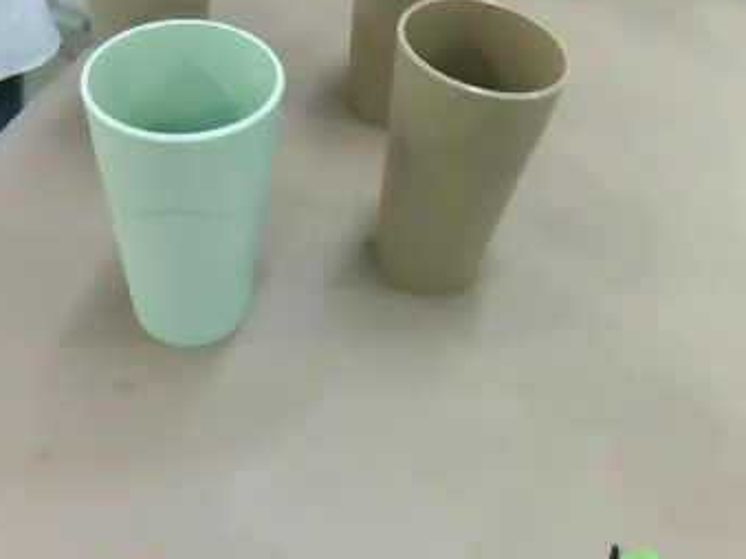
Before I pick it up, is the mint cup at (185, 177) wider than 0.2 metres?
no
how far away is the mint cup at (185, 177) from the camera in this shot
32.6 centimetres
